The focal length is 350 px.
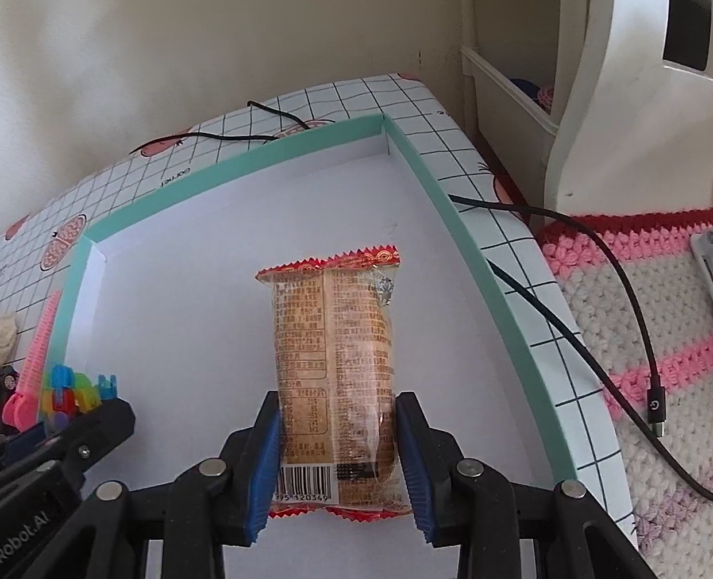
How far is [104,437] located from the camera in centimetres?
10.4

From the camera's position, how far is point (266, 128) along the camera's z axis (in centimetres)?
28.3

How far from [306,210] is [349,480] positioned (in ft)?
0.491

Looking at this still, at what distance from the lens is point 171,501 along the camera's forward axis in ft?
0.188

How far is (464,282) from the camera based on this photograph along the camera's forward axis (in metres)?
0.149

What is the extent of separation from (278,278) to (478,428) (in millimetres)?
92

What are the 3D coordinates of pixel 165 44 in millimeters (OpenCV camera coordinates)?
(-212, -287, 289)

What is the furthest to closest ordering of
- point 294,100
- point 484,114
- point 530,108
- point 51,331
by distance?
point 484,114 > point 294,100 > point 530,108 > point 51,331

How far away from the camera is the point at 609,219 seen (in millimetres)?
163

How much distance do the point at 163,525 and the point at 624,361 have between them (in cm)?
19.2

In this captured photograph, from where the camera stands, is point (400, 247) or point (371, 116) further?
point (371, 116)

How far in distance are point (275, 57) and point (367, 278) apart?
1.170 feet

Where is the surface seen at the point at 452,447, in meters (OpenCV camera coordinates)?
(0.026, 0.041, 0.084)

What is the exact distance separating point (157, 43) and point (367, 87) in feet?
0.828

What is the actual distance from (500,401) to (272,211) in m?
0.160

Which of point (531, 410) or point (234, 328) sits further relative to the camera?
point (234, 328)

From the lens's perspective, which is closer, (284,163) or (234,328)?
(234,328)

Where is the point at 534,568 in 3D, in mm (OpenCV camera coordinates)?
(71, 106, 92)

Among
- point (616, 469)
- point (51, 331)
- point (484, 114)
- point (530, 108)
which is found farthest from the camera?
point (484, 114)

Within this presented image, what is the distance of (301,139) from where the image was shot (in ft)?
0.660

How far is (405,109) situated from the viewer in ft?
0.869

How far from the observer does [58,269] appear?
0.770 feet

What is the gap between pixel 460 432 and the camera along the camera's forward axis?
0.400ft
